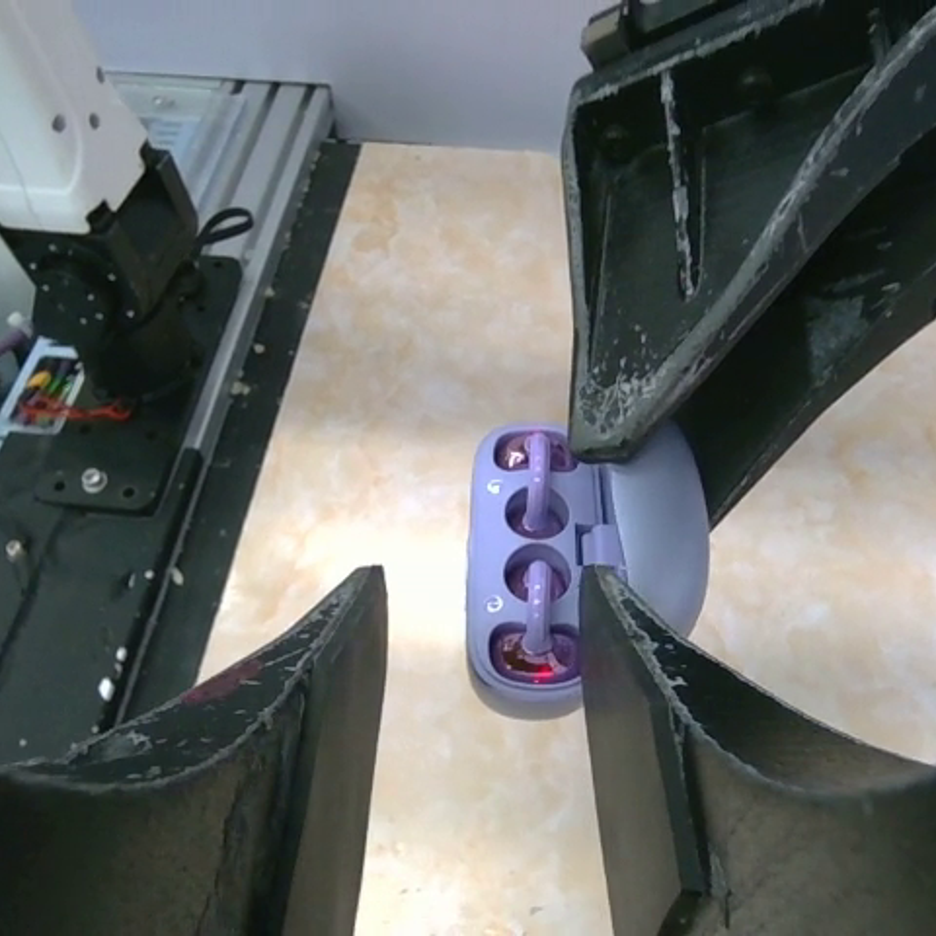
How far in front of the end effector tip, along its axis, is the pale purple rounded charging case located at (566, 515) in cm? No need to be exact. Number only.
2

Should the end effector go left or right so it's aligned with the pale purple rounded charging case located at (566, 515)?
right

